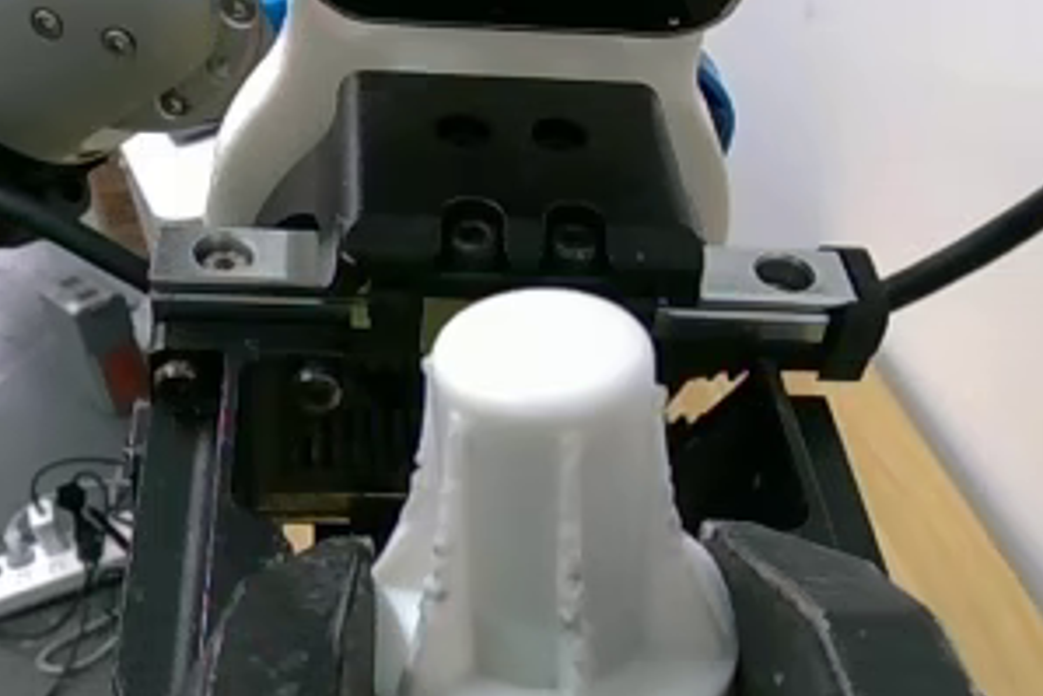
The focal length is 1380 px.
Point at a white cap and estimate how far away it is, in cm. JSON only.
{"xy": [554, 620], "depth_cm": 8.4}
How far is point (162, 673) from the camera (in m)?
0.119
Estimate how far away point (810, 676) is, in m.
0.079
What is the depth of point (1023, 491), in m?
0.513
